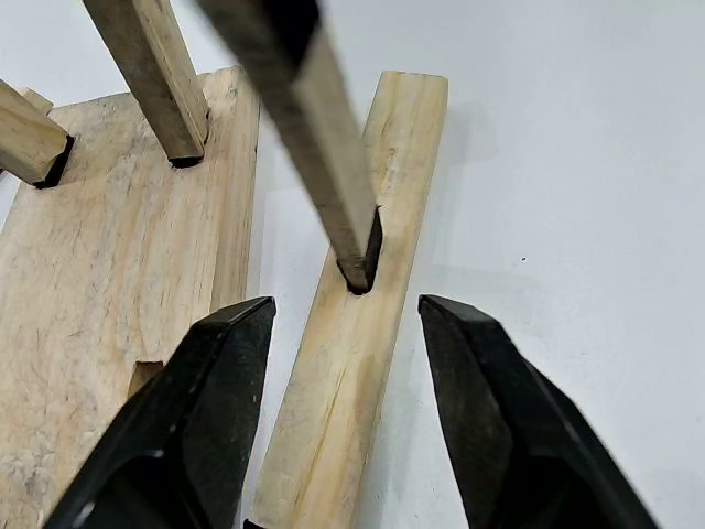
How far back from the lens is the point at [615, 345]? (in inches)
5.1 inches from the camera.
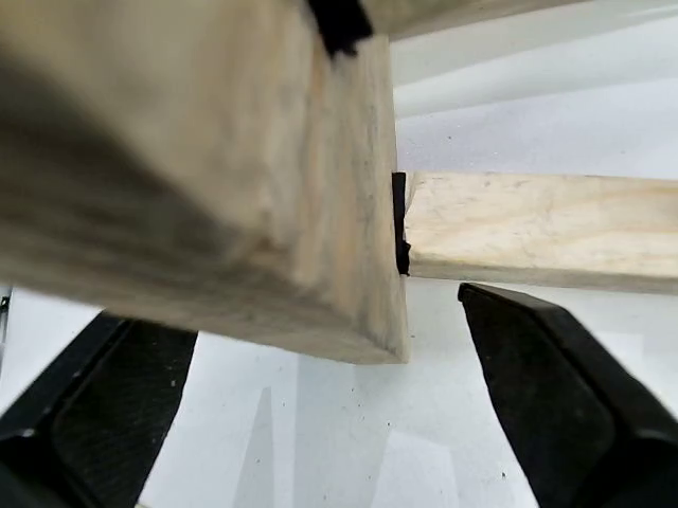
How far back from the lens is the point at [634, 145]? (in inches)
5.4 inches from the camera.
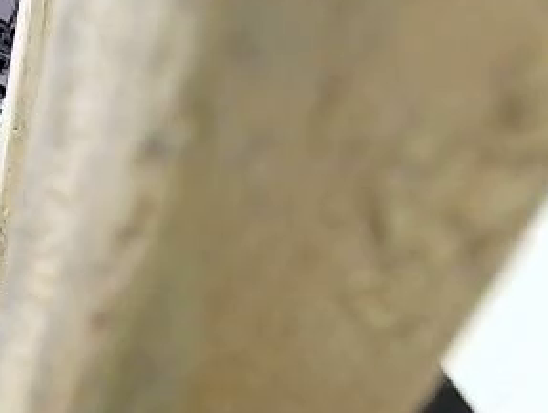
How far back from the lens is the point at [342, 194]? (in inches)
1.9 inches from the camera.
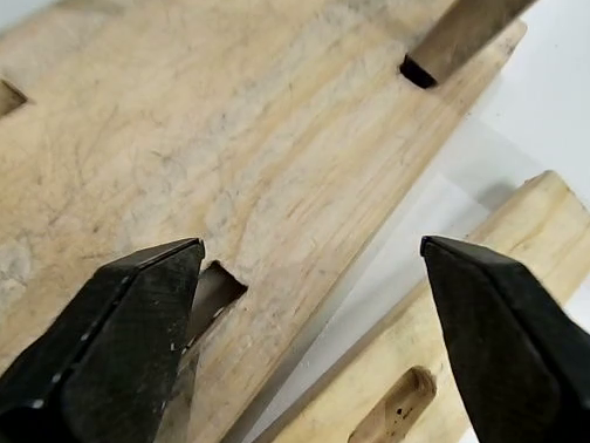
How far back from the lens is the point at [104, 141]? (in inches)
4.7 inches from the camera.
